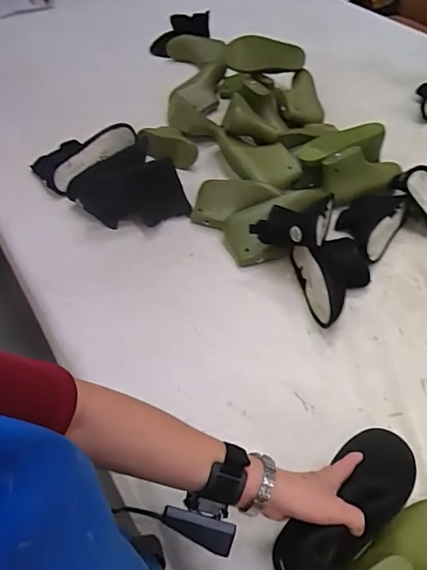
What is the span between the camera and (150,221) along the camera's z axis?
842 mm

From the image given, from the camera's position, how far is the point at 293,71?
1059mm

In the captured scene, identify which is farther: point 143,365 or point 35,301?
point 35,301

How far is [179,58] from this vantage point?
4.000ft

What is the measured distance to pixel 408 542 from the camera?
480 millimetres

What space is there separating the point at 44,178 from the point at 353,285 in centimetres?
64.8

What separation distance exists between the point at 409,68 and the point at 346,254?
944 mm

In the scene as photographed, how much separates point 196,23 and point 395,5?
1582 mm

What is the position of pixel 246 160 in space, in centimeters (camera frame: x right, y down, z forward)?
(6.4, -24.4, 88.5)

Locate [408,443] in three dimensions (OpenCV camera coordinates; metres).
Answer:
(0.253, 0.206, 0.585)

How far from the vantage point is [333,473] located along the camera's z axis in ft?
1.572

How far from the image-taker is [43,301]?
0.751m

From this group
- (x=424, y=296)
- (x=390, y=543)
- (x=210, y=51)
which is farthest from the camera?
(x=210, y=51)

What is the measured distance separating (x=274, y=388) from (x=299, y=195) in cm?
35.5

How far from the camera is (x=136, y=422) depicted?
0.398 meters

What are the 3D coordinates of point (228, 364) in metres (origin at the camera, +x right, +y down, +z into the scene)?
(0.022, 0.118, 0.670)

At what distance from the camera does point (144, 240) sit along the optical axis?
0.833 m

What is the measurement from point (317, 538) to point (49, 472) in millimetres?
293

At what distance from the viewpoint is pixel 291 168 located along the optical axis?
0.885 metres

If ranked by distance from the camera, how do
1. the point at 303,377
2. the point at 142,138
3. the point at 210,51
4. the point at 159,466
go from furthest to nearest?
1. the point at 210,51
2. the point at 142,138
3. the point at 303,377
4. the point at 159,466

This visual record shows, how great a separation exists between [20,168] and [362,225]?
2.340 feet

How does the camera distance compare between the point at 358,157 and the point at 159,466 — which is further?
the point at 358,157

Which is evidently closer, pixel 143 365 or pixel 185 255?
pixel 143 365
